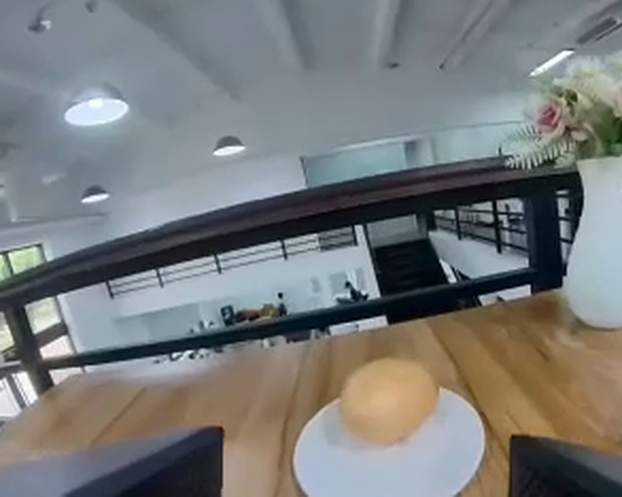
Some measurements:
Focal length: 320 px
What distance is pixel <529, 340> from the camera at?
31.7 centimeters
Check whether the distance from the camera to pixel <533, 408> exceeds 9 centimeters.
Yes
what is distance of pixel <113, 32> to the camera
331.9 centimeters
